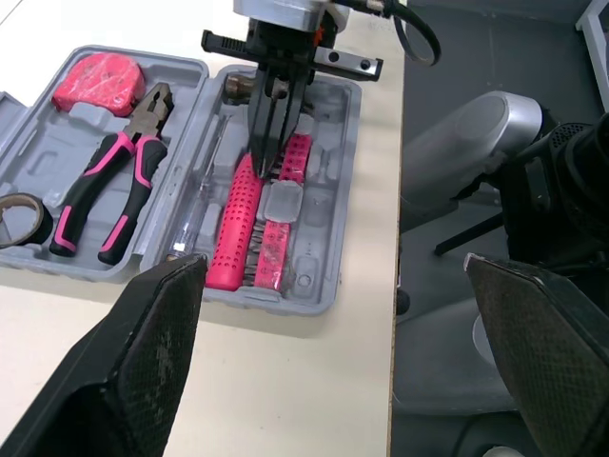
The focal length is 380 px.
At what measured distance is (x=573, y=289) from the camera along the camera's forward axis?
7.1cm

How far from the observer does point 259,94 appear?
0.240 metres

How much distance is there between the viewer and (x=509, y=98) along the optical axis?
35.0 centimetres

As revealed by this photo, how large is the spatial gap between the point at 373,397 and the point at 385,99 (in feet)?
0.794

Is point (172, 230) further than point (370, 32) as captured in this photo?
No

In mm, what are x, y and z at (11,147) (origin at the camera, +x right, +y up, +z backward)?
(-211, 58, -265)

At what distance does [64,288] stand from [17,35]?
0.277 metres

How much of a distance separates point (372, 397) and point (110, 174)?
229 millimetres

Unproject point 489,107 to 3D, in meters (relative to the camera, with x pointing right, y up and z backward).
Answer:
(0.184, 0.122, -0.371)

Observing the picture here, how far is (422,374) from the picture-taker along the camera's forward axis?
0.343m

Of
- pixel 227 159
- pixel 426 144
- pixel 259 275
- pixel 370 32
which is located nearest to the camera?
pixel 259 275

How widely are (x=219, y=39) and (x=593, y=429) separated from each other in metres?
0.262

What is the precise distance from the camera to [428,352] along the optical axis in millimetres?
339

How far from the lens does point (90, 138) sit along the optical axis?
0.923ft

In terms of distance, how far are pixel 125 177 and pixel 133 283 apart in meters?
0.218

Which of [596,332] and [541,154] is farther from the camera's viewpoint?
[541,154]

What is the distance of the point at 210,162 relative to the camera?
27.1 cm

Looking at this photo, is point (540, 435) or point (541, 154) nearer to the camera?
point (540, 435)

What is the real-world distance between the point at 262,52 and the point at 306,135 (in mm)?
72

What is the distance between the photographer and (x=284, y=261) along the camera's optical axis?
0.239 meters

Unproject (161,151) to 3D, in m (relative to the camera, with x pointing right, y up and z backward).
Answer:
(-0.104, 0.055, -0.269)

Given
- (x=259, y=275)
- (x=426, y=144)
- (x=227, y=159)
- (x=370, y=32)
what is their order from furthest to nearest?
(x=426, y=144)
(x=370, y=32)
(x=227, y=159)
(x=259, y=275)

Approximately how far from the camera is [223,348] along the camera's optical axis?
0.222m
